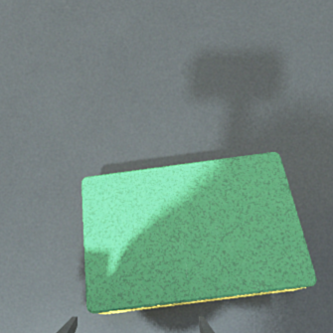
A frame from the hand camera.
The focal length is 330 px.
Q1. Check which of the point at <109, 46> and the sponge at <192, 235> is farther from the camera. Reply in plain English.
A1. The point at <109, 46> lies farther out.

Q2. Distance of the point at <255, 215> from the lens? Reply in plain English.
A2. Its depth is about 6.8 inches.

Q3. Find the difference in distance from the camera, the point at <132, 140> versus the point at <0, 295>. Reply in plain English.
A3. It's 1.6 inches farther away.

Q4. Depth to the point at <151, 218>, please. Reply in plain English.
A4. Looks like 6.8 inches.

